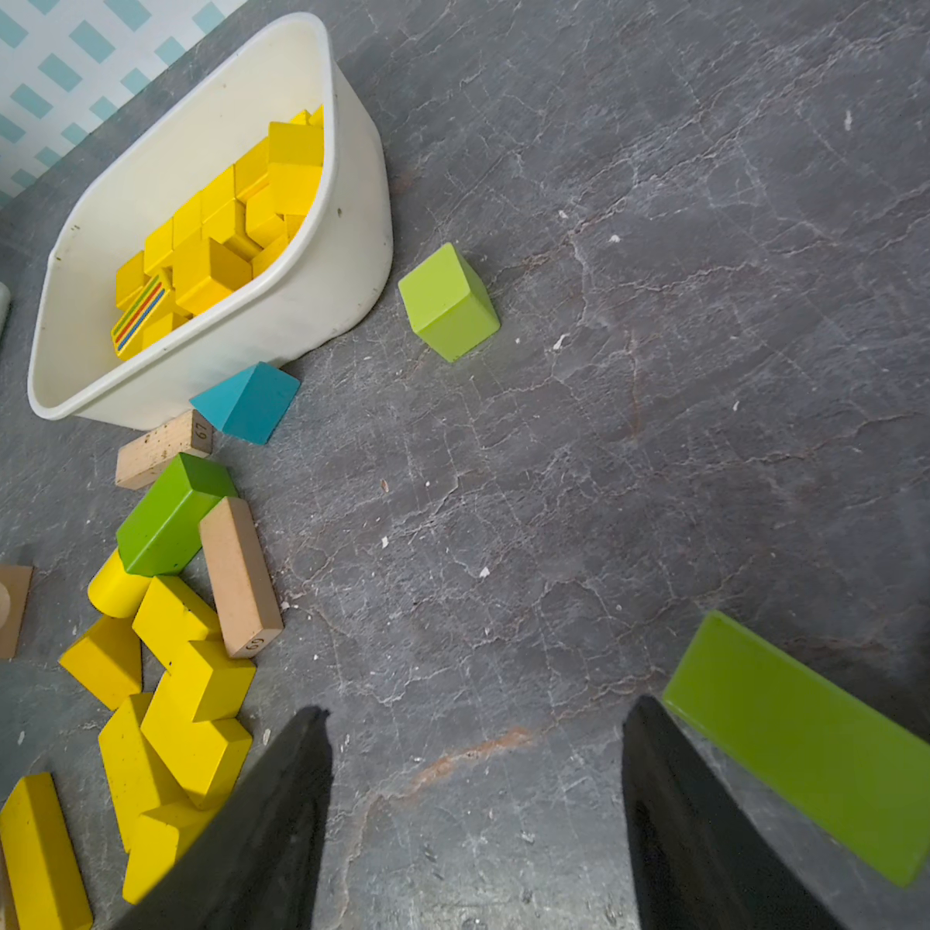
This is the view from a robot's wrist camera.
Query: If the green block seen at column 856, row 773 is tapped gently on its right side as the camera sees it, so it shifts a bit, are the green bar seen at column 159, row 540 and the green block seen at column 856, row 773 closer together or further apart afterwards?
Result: closer together
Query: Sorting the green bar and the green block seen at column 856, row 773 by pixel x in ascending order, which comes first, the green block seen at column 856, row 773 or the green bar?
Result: the green bar
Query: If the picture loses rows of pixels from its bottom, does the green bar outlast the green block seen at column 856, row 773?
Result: yes
